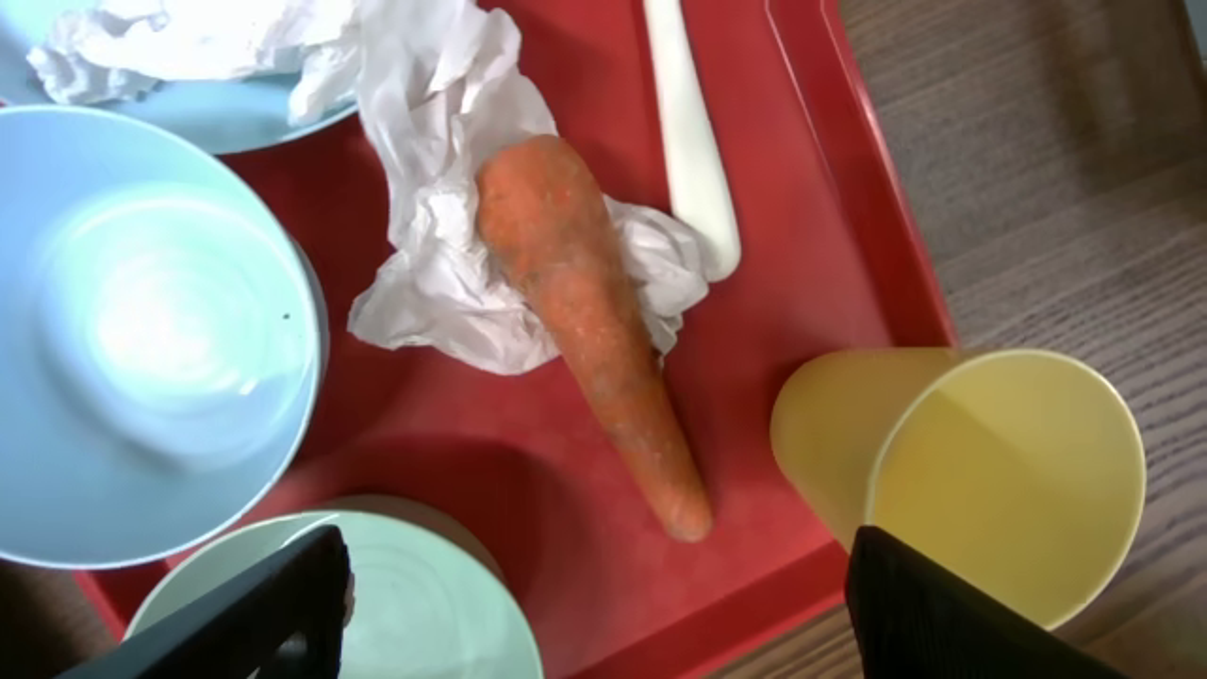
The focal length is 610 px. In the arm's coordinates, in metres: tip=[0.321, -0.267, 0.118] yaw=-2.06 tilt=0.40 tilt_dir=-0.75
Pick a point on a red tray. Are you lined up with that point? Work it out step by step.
Red tray: pixel (828, 246)
Where the gripper would land: (564, 411)
Error right in the image: about 0.096 m
Error up in the image: about 0.059 m
Image right, in the arm's axes = (cos(yaw), sin(yaw)) = (cos(-2.06), sin(-2.06)) = (-0.470, -0.883)
Image up, in the arm's axes = (-sin(yaw), cos(yaw)) = (0.883, -0.470)
Move = error right * image right + error up * image up = 0.096 * (-0.470, -0.883) + 0.059 * (0.883, -0.470) = (0.007, -0.112) m
Goal = tip + move = (0.321, -0.267) + (0.007, -0.112) = (0.328, -0.379) m
Length of the move = sqrt(0.007^2 + (-0.112)^2) = 0.112 m
Lined up (within 0.02 m)? 0.112 >= 0.02, so no
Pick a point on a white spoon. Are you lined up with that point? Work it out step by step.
White spoon: pixel (689, 131)
Where the gripper would land: (564, 411)
Error right in the image: about 0.041 m
Error up in the image: about 0.097 m
Image right, in the arm's axes = (cos(yaw), sin(yaw)) = (cos(-2.06), sin(-2.06)) = (-0.470, -0.883)
Image up, in the arm's axes = (-sin(yaw), cos(yaw)) = (0.883, -0.470)
Move = error right * image right + error up * image up = 0.041 * (-0.470, -0.883) + 0.097 * (0.883, -0.470) = (0.066, -0.082) m
Goal = tip + move = (0.321, -0.267) + (0.066, -0.082) = (0.387, -0.349) m
Length of the move = sqrt(0.066^2 + (-0.082)^2) = 0.105 m
Lined up (within 0.02 m)? 0.105 >= 0.02, so no
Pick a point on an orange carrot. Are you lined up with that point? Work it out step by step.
Orange carrot: pixel (595, 323)
Where the gripper would land: (564, 411)
Error right in the image: about 0.008 m
Error up in the image: about 0.032 m
Image right, in the arm's axes = (cos(yaw), sin(yaw)) = (cos(-2.06), sin(-2.06)) = (-0.470, -0.883)
Image up, in the arm's axes = (-sin(yaw), cos(yaw)) = (0.883, -0.470)
Move = error right * image right + error up * image up = 0.008 * (-0.470, -0.883) + 0.032 * (0.883, -0.470) = (0.024, -0.022) m
Goal = tip + move = (0.321, -0.267) + (0.024, -0.022) = (0.345, -0.289) m
Length of the move = sqrt(0.024^2 + (-0.022)^2) = 0.033 m
Lined up (within 0.02 m)? 0.033 >= 0.02, so no
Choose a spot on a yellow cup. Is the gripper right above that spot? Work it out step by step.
Yellow cup: pixel (981, 480)
Where the gripper would land: (564, 411)
Error right in the image: about 0.127 m
Error up in the image: about -0.016 m
Image right, in the arm's axes = (cos(yaw), sin(yaw)) = (cos(-2.06), sin(-2.06)) = (-0.470, -0.883)
Image up, in the arm's axes = (-sin(yaw), cos(yaw)) = (0.883, -0.470)
Move = error right * image right + error up * image up = 0.127 * (-0.470, -0.883) + (-0.016) * (0.883, -0.470) = (-0.074, -0.105) m
Goal = tip + move = (0.321, -0.267) + (-0.074, -0.105) = (0.247, -0.372) m
Length of the move = sqrt((-0.074)^2 + (-0.105)^2) = 0.128 m
Lined up (within 0.02 m)? 0.128 >= 0.02, so no
